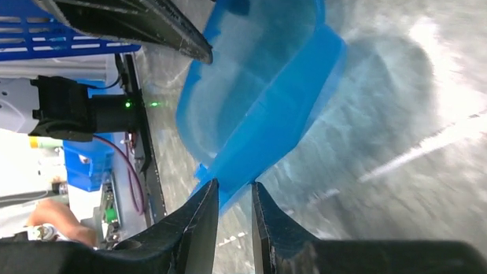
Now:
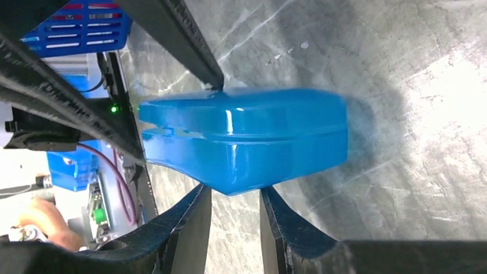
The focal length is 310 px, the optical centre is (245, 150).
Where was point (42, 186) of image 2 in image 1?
[57, 193]
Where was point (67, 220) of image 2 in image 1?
[80, 221]
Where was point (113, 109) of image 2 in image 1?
[127, 105]
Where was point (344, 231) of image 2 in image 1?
[309, 172]
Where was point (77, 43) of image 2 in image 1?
[98, 44]
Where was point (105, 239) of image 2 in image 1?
[114, 237]
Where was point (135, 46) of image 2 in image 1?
[149, 48]
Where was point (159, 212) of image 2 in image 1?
[165, 199]
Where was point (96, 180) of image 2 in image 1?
[109, 180]
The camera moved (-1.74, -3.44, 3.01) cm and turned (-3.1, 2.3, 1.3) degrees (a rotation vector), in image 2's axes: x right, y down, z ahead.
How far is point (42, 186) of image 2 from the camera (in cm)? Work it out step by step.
Same point in image 1: (57, 193)
Lens distortion: small
With the camera's turn undone = (57, 193) rotated by (3.1, -2.3, -1.3) degrees = (42, 181)
Shift in y = 181 − 186 = -5 px, too small to triangulate
Depth by eye ≈ 229.0 cm
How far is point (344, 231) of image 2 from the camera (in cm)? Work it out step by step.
Same point in image 1: (309, 172)
Lens distortion: small
With the camera's turn undone = (309, 172) rotated by (3.1, -2.3, -1.3) degrees = (296, 154)
Shift in y = 154 − 231 = -77 px
Pixels from centre = 154 − 150 = 4 px
Depth = (focal length × move down − pixels from centre × move ahead) / shift = (310 × (-3.44) − 4 × 3.01) / (-77) = (-1066.4 − 12.04) / (-77) = -1078.44 / (-77) = 14.0 cm
